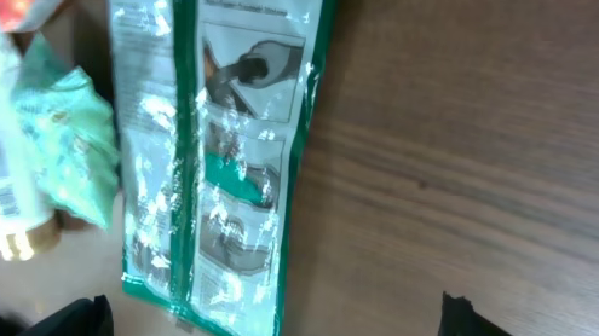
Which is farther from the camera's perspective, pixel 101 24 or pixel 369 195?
pixel 101 24

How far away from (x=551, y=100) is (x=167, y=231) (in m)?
0.212

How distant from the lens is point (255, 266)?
0.711ft

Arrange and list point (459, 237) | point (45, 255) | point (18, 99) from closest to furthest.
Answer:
point (459, 237) → point (18, 99) → point (45, 255)

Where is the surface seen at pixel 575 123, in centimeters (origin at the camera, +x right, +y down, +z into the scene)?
(10.3, -1.6, 15.6)

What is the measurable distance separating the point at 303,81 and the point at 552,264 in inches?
5.22

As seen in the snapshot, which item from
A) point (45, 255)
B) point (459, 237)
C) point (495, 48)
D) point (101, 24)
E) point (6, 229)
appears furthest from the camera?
point (45, 255)

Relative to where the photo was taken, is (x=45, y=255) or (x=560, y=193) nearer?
(x=560, y=193)

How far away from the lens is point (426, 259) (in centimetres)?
19.8

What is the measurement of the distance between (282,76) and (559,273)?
0.146 m

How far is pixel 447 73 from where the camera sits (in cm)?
16.9

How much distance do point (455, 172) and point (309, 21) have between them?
0.301ft

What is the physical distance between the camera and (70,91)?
204 millimetres

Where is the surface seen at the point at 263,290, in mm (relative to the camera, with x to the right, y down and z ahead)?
(-21, 71, 223)

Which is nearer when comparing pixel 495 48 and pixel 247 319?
pixel 495 48

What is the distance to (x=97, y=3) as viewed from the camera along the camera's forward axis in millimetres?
234

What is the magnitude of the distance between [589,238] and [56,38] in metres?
0.321

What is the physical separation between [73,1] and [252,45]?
0.149 meters

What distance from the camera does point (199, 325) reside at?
272 mm

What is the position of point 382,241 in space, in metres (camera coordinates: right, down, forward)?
(0.042, 0.038, 0.204)

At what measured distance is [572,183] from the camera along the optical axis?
0.163 meters

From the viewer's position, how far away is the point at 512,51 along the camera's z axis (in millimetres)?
157

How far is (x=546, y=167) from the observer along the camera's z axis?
165mm
